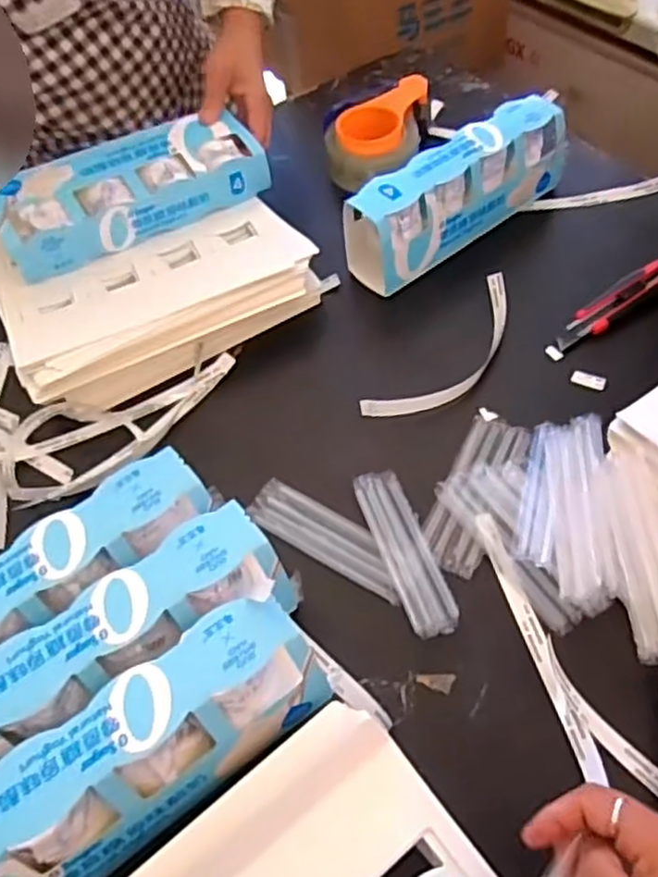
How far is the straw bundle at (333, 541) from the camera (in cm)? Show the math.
Opposite edges: (247, 509), (397, 594)
Physical size ≈ 14.3 cm
Apparent size = √((397 - 247)² + (594 - 509)²) = 172 px
Focal length ≈ 730 px
Distance = focal length × physical size / apparent size = 730 × 14.3 / 172 = 60.7 cm
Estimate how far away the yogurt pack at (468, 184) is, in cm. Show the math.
Opposite edges: (346, 263), (565, 117)
Physical size ≈ 28.2 cm
Apparent size = √((565 - 346)² + (263 - 117)²) = 263 px
Distance = focal length × physical size / apparent size = 730 × 28.2 / 263 = 78.3 cm
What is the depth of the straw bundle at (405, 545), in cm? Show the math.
Opposite edges: (368, 473), (443, 634)
Physical size ≈ 14.4 cm
Apparent size = √((443 - 368)² + (634 - 473)²) = 178 px
Distance = focal length × physical size / apparent size = 730 × 14.4 / 178 = 59.1 cm
